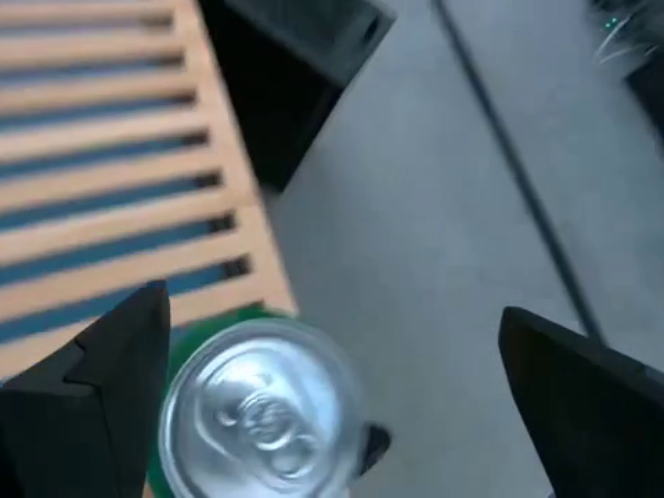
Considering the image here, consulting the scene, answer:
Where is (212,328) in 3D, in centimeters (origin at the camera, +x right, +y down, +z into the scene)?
(-3.3, 2.2, 12.2)

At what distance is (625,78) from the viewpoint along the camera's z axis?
6.886ft

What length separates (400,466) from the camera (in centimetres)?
117.6

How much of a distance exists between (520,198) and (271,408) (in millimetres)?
1692

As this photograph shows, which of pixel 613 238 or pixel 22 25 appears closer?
pixel 22 25

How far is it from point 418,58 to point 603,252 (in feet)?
3.295

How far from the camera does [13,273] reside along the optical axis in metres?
0.217

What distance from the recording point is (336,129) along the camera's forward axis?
1.480 m

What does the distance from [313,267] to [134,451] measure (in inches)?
47.62

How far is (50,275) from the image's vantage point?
218mm

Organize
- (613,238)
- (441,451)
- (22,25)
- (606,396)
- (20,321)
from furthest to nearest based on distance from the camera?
(613,238), (441,451), (22,25), (20,321), (606,396)

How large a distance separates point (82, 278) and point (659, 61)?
257.6 cm

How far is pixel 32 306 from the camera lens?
0.211 metres

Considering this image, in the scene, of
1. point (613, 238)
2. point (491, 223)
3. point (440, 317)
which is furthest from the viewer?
point (613, 238)

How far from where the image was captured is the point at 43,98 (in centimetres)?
24.0

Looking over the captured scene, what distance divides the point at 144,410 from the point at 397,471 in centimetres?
123.4

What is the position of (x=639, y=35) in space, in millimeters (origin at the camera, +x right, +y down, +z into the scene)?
(1516, -1054, 2236)

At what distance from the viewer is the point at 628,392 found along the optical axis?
67mm

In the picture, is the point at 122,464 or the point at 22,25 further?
the point at 22,25

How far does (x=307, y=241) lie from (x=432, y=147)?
60.9 centimetres

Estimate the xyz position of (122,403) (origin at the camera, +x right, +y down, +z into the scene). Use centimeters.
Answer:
(-3.6, 2.6, 7.5)

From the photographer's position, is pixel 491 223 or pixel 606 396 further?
pixel 491 223

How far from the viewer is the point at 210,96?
0.275 metres
